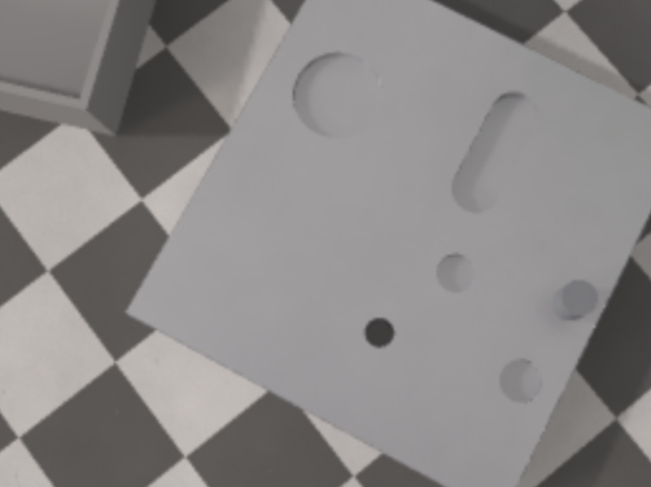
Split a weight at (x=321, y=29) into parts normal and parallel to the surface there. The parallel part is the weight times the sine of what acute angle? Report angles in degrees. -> 0 degrees
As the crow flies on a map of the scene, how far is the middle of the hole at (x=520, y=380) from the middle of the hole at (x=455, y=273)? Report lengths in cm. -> 4.1 cm
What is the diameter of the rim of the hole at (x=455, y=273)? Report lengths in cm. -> 1.3 cm
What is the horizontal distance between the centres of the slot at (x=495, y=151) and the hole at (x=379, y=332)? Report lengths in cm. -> 7.3 cm
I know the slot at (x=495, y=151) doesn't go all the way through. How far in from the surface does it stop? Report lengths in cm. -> 0.6 cm
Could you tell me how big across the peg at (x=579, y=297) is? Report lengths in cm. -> 1.1 cm
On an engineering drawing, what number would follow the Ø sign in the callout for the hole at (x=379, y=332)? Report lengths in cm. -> 1.0 cm
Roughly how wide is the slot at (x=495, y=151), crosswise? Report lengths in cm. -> 1.7 cm
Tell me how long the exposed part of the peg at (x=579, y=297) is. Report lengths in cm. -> 2.1 cm
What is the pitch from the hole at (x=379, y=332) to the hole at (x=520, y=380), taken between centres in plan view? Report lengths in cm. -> 4.9 cm
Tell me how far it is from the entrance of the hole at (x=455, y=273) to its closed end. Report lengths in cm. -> 0.5 cm
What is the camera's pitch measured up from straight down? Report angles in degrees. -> 10 degrees
